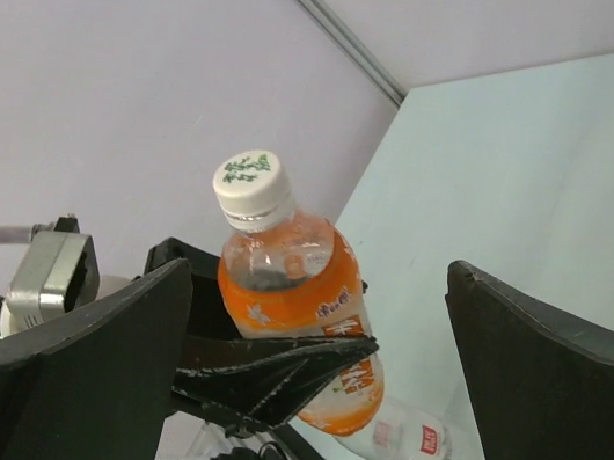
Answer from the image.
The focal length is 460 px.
- Starting from the middle of the photo, should the arm slide left or right to touch the bottle at pixel <404, 439>?
- Right
- Switching sharp focus from the bottle at pixel <404, 439> to the white cap at pixel <250, 182>, should the focus distance move nearer or farther?
- Nearer
- If the white cap at pixel <250, 182> and the bottle at pixel <404, 439> were packed in a box in reverse order from how the photo shows them, which side would the bottle at pixel <404, 439> be on, right or left?
- Left
- In pixel coordinates with the origin at the top-left and y increasing downward, which has the larger y value: the white cap at pixel <250, 182> or the bottle at pixel <404, 439>?
- The bottle
- Treating the picture as a map oriented with south at the top, which is further south: the white cap at pixel <250, 182> or the bottle at pixel <404, 439>?
- The white cap
